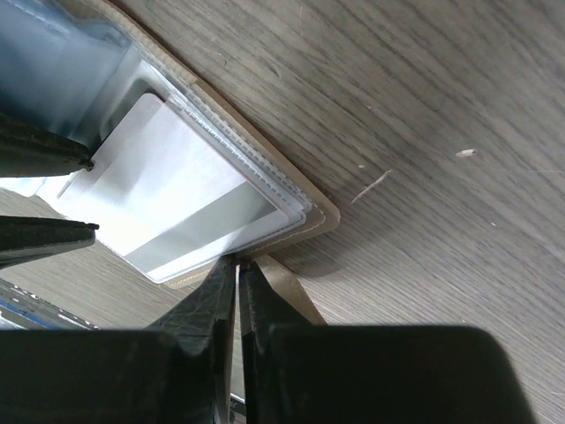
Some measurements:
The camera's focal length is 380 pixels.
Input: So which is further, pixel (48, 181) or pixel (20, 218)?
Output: Pixel (48, 181)
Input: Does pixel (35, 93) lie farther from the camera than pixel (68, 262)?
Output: No
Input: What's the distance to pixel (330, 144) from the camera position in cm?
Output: Approximately 9.9cm
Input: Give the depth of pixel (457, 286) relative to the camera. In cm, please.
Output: Approximately 13.3cm
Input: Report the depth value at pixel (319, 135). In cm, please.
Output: Approximately 9.8cm
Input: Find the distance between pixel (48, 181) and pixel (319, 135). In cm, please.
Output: Approximately 10.7cm
